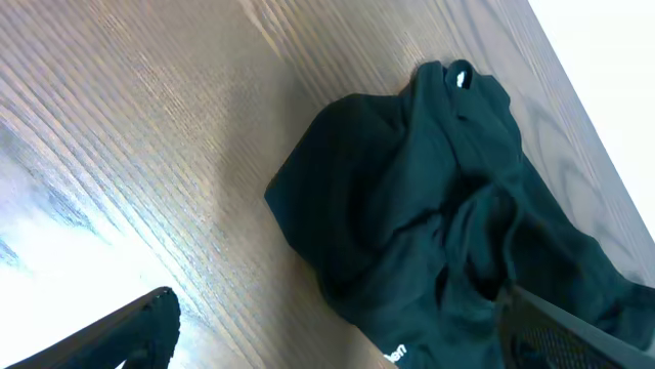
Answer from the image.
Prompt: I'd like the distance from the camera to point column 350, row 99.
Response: 0.303 m.

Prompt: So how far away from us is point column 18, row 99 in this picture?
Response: 0.211 m.

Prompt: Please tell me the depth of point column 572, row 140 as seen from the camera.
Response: 0.454 m.

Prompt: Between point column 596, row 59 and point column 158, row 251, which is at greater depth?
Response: Point column 596, row 59.

